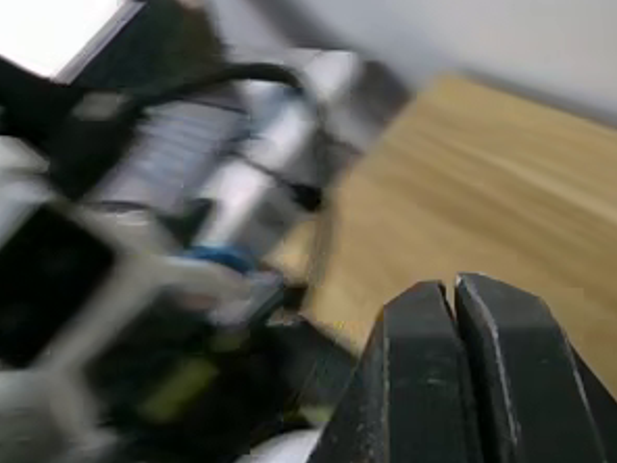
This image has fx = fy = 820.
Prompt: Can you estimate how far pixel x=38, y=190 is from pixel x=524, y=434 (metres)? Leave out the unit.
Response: 0.153

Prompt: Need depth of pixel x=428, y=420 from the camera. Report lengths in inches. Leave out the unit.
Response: 2.7

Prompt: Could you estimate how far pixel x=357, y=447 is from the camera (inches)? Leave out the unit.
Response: 2.7

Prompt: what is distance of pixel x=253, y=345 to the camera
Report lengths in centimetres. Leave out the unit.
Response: 21.1

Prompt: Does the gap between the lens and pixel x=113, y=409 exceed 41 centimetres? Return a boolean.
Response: false

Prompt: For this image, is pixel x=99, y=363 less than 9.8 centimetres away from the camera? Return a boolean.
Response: false

